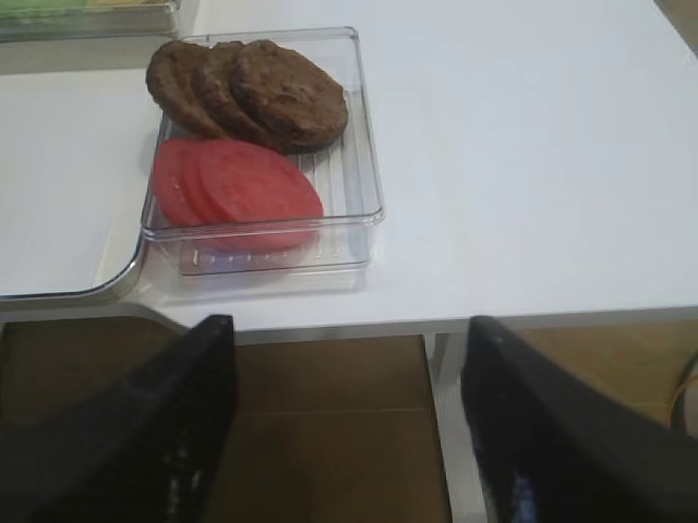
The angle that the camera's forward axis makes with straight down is 36 degrees.
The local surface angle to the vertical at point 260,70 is 45 degrees.
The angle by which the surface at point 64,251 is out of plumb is 89 degrees.
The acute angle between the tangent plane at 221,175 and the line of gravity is 57 degrees.
